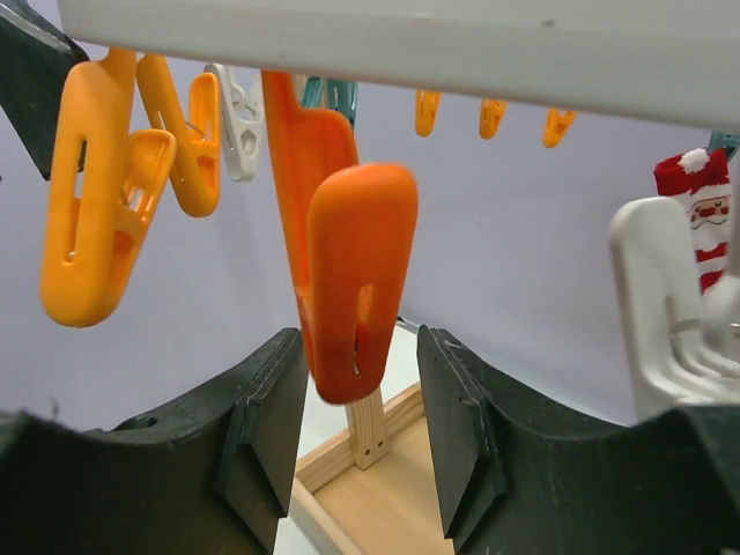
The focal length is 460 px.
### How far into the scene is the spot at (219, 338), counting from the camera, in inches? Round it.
Roughly 29 inches from the viewpoint.

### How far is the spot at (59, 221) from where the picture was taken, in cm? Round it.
10 centimetres.

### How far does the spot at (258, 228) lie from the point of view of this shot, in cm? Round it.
73 centimetres.

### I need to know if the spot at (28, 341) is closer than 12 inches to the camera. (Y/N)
N

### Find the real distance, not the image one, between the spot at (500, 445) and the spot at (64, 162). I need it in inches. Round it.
About 4 inches, straight-line.

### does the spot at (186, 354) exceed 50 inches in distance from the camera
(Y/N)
N

